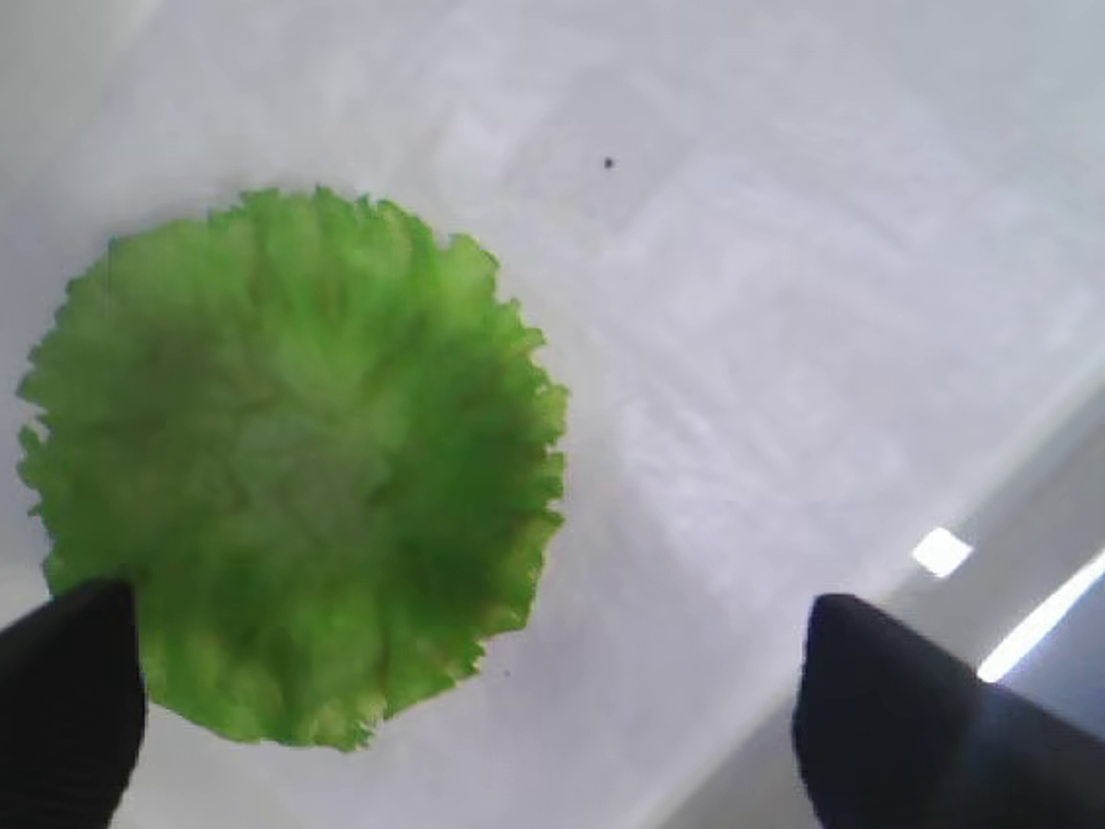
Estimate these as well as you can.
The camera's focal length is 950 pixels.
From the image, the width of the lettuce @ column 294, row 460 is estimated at 11.7 centimeters.
